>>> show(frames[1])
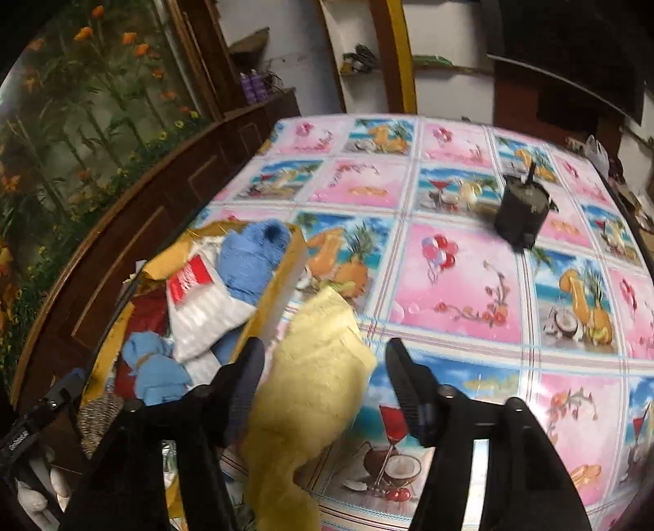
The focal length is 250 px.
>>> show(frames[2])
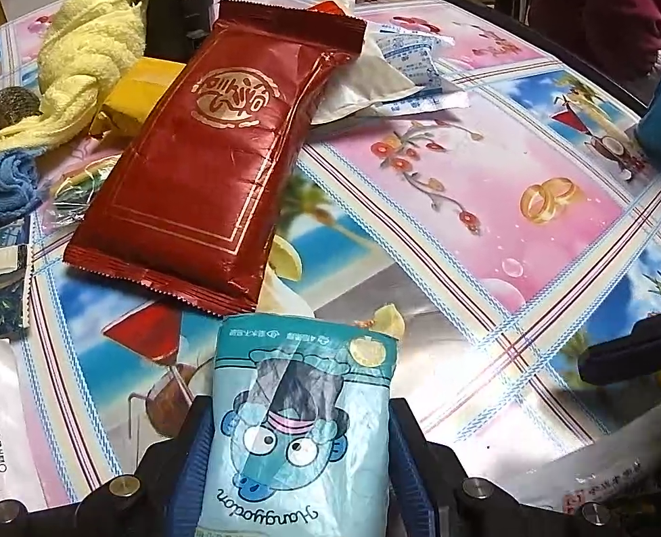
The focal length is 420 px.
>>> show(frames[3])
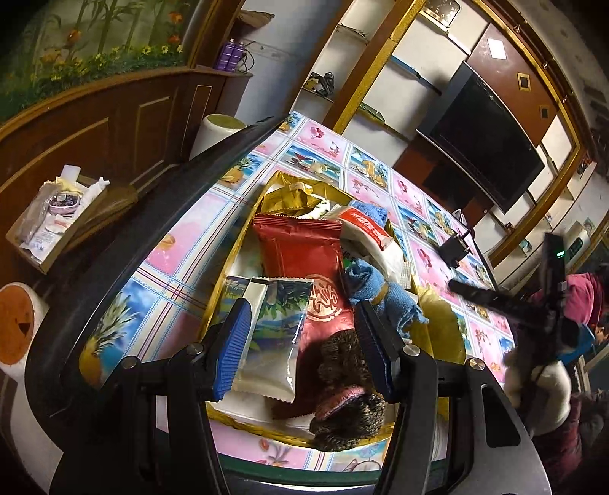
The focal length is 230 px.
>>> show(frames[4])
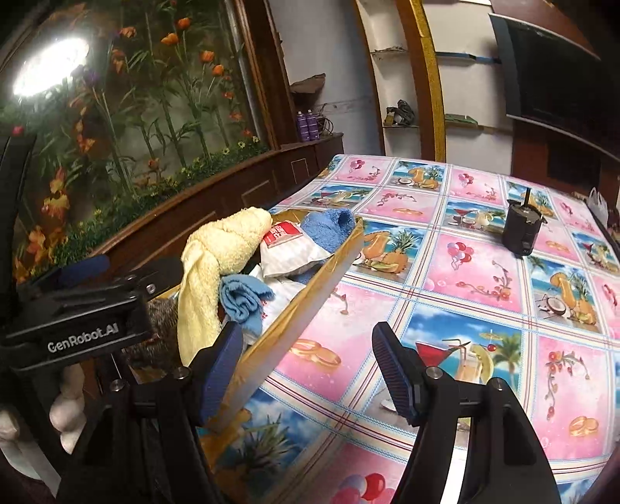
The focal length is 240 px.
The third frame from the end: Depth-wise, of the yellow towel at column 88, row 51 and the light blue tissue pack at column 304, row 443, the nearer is the light blue tissue pack.
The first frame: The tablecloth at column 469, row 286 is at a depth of 20.4 cm.
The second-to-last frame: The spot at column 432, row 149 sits 147.1 cm from the camera.
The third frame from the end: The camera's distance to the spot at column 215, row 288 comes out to 14.2 cm.
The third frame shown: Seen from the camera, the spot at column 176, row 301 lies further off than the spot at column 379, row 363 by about 8.8 cm.
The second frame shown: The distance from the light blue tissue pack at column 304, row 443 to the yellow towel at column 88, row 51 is 23.1 cm.
